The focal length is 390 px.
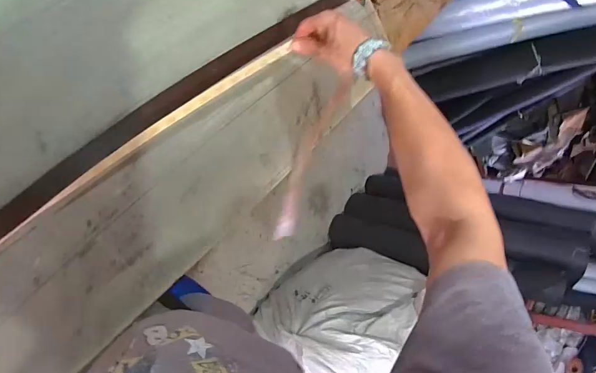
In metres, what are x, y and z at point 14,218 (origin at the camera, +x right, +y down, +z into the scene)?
(-0.313, 0.037, 0.342)

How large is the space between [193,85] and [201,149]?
8.9 centimetres

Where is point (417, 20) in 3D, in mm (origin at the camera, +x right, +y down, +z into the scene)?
(343, -444, 944)

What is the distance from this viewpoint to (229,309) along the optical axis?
0.566 meters

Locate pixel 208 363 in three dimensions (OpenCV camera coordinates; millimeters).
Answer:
(-80, 169, 331)

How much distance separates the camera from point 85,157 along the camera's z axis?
40.3cm

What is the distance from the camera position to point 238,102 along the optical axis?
544mm

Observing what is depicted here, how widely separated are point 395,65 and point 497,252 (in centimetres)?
23.3

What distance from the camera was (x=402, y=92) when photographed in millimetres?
411

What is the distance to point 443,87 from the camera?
2.432 meters

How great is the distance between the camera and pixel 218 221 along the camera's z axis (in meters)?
0.526

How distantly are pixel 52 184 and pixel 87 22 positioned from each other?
0.203m

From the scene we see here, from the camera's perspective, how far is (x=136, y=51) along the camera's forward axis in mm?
429

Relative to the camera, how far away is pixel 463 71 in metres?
2.239

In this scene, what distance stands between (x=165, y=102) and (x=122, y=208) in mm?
152

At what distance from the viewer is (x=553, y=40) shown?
5.563 feet
